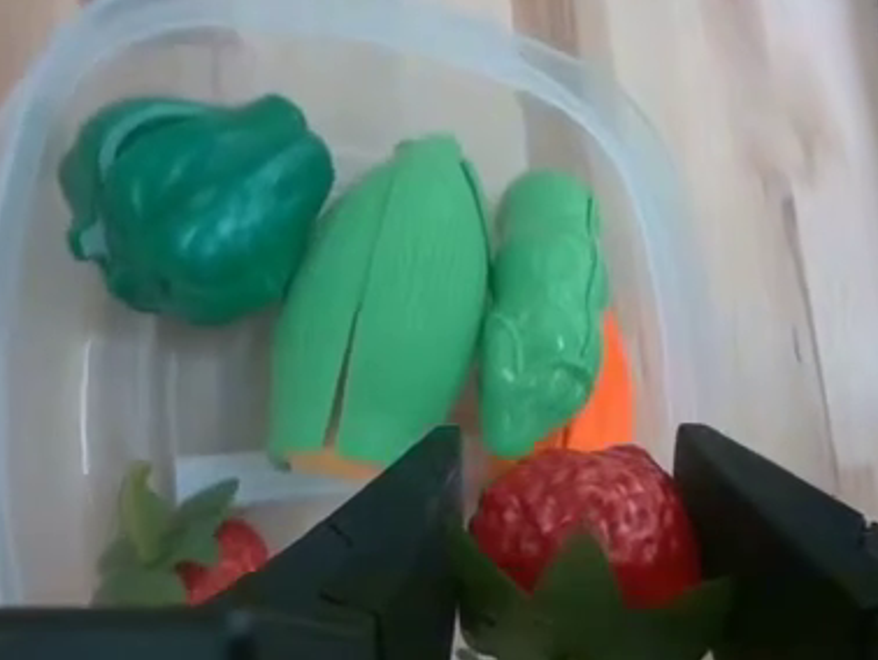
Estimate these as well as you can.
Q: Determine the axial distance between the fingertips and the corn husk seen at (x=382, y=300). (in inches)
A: 2.2 in.
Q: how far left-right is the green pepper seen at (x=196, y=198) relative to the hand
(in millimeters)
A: Looks like 71 mm to the left.
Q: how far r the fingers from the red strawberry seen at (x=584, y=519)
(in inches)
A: I'd put it at 0.9 in.
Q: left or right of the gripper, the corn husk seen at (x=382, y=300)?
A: Left, judging by the image.
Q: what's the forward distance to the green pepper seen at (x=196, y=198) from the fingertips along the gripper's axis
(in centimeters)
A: 5.2 cm or so.
